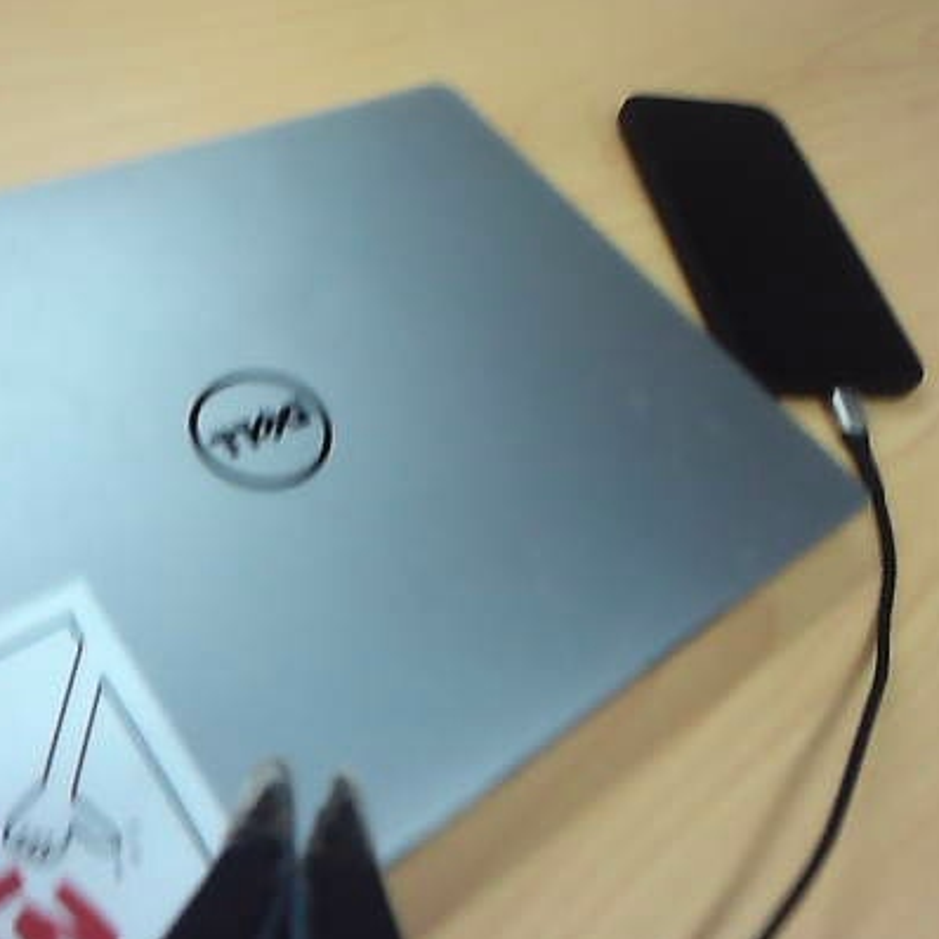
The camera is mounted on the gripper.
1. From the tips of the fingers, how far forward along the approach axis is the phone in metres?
0.314 meters ahead.
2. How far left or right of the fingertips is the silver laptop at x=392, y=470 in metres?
About 0.003 meters right, I think.
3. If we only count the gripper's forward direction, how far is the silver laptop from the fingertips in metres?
0.189 meters in the pointing direction.
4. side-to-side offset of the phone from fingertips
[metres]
Something like 0.153 meters right.
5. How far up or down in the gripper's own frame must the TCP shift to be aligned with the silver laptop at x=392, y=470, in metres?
The gripper should go 0.087 meters down.
